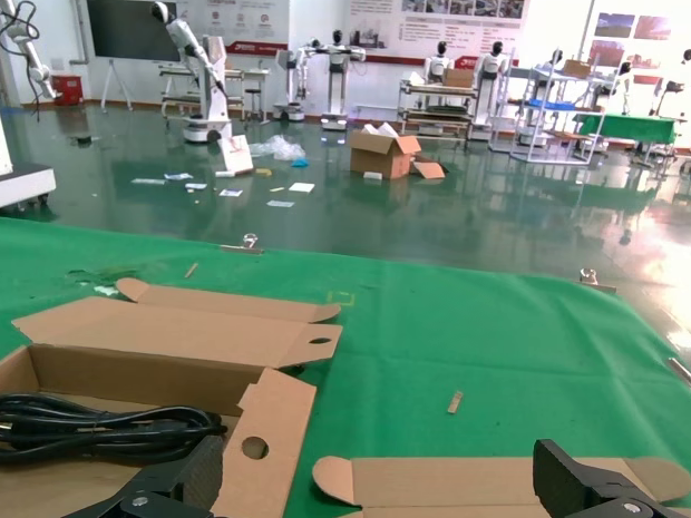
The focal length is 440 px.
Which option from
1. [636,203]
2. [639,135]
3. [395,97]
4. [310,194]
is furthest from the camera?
[395,97]

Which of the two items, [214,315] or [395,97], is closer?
[214,315]

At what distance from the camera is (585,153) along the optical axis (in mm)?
4679

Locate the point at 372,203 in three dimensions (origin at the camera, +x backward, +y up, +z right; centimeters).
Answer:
(-325.0, 41.3, 20.4)

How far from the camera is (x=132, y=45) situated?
14.974ft

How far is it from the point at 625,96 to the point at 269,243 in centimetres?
412.0

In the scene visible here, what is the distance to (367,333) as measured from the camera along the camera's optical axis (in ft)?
1.802

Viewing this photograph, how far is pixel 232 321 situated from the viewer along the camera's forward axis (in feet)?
1.727

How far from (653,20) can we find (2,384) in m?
5.757

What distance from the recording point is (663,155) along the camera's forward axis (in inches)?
180.17

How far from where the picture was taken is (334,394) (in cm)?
44.7

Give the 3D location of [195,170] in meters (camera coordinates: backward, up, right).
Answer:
(-3.577, 0.718, -1.221)

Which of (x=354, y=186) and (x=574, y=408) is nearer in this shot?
(x=574, y=408)

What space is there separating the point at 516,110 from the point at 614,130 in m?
1.086

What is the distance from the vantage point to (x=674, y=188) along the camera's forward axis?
13.142ft

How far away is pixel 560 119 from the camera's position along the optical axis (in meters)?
4.562

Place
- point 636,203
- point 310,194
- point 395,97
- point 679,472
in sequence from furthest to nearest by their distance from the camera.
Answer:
1. point 395,97
2. point 636,203
3. point 310,194
4. point 679,472

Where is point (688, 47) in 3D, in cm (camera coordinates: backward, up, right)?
(-430.3, 212.8, 344.2)

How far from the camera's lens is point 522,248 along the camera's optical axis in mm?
2671

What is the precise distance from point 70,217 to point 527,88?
14.328ft

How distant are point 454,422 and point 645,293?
89.85 inches

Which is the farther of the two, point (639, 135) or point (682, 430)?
point (639, 135)

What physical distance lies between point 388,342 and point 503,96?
4.806 meters
